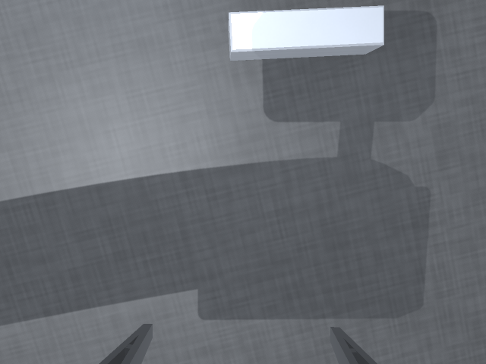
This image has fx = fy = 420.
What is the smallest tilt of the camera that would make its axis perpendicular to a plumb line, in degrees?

82

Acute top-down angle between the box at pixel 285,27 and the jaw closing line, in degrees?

4

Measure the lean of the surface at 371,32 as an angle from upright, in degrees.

90

